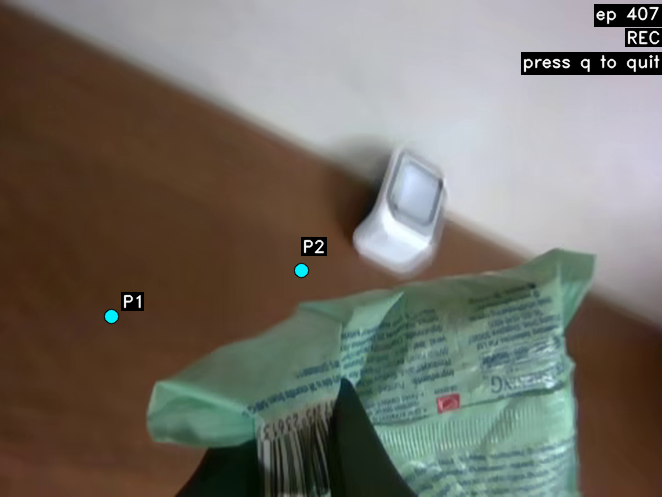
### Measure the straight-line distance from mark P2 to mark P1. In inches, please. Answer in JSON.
{"value_in": 8.4}

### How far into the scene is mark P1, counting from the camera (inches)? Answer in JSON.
{"value_in": 14.9}

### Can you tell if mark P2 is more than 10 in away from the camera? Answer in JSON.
{"value": true}

